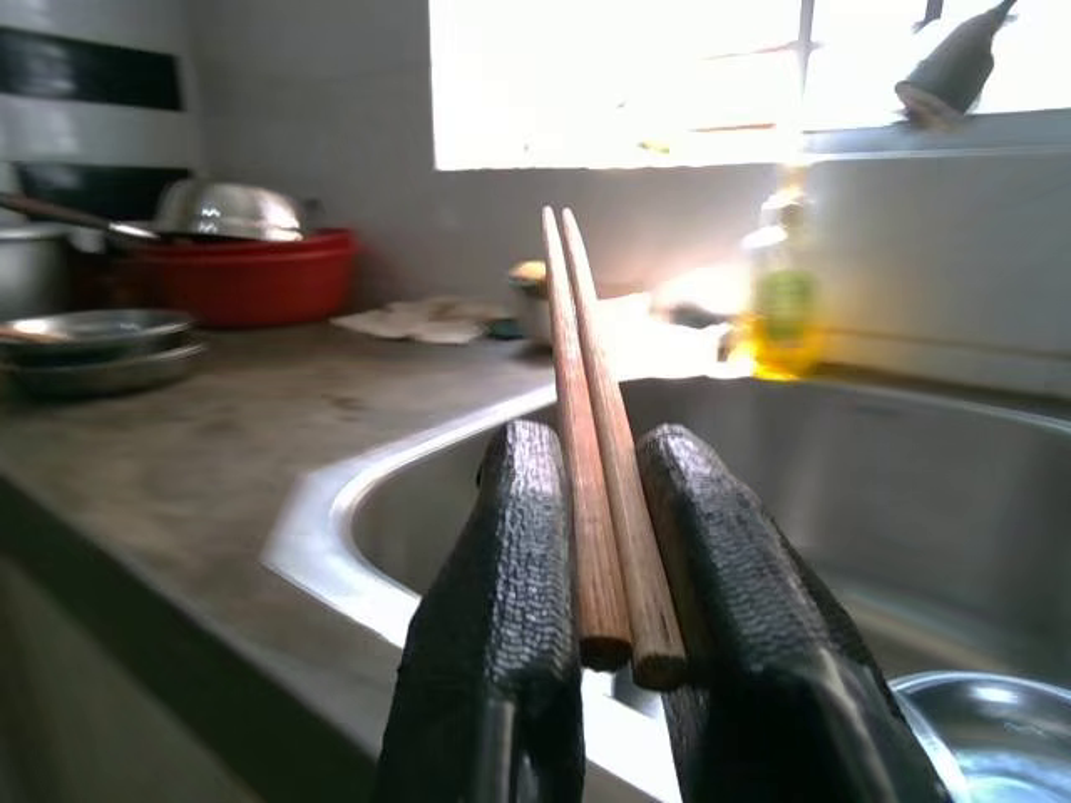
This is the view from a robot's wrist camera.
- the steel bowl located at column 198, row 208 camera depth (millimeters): 852
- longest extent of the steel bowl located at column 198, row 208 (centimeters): 17.6
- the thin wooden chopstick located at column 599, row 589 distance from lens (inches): 2.8
